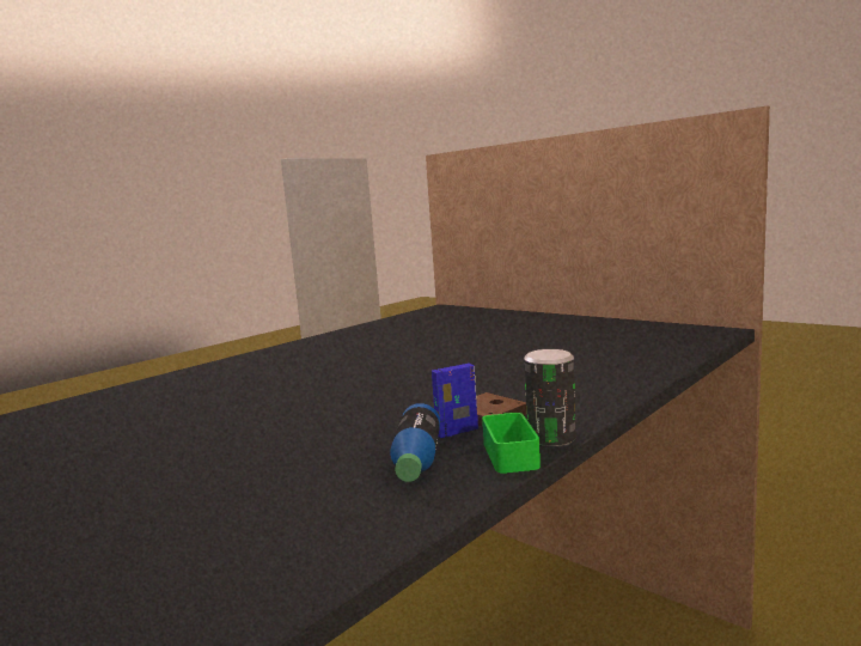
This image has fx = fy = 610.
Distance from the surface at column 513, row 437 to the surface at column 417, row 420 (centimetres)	14.8
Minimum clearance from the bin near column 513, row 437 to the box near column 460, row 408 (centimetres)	4.7
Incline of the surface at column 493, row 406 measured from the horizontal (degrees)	4
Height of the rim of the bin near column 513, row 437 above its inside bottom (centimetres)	3.5
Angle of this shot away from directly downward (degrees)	79
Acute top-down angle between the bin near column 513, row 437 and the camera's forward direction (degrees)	4
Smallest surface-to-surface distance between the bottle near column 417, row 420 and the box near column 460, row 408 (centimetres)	0.5
